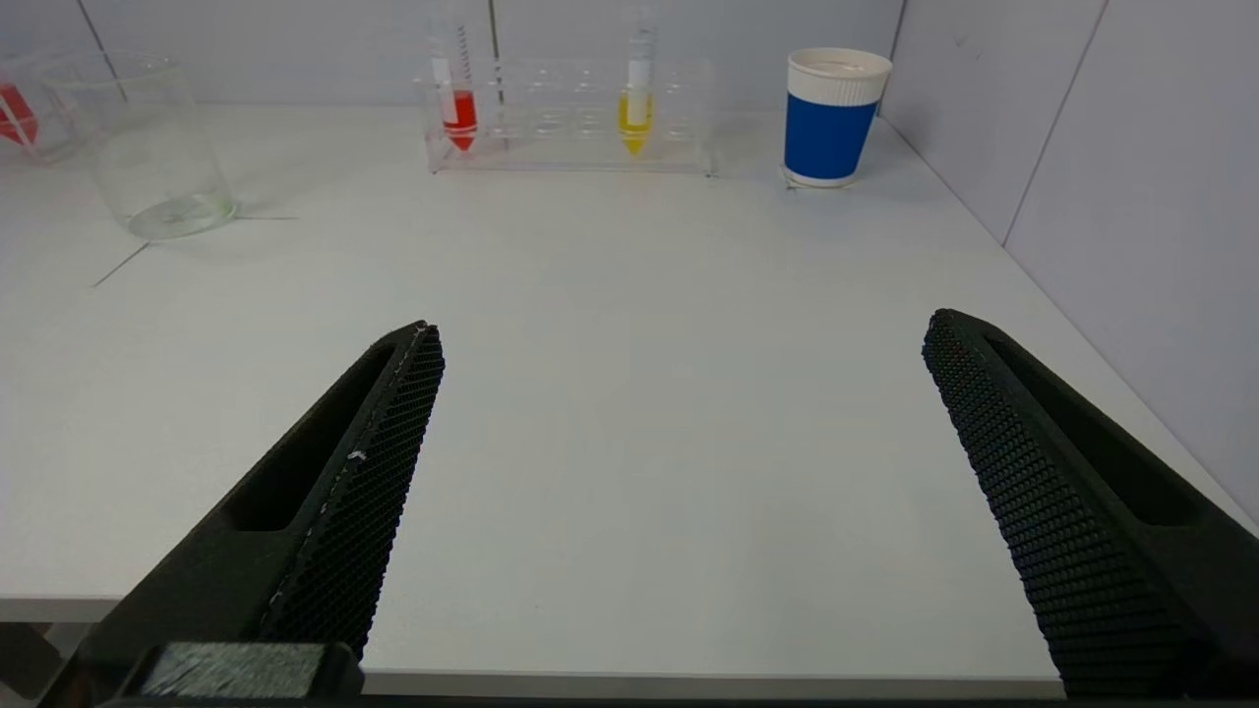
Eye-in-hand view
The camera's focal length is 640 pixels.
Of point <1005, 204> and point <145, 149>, point <145, 149> is higher.
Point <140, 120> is 7.8 cm above the work surface.
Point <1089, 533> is 14.6 cm above the work surface.
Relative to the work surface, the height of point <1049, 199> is 4.7 cm.
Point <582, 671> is 0.0 cm above the work surface.
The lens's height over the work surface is 21.1 cm.
